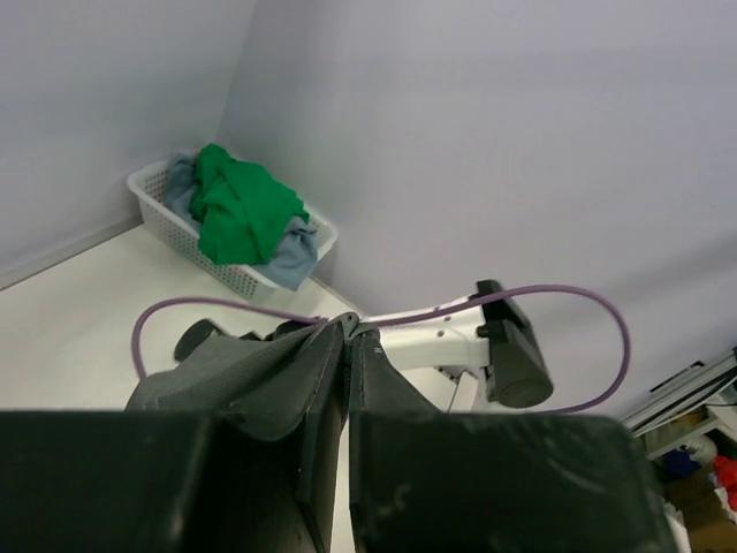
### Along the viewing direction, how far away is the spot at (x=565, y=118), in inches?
It's 27.2 in away.

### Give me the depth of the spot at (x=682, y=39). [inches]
It's about 23.3 in away.

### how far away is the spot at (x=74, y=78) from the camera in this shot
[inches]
23.0 in, roughly.

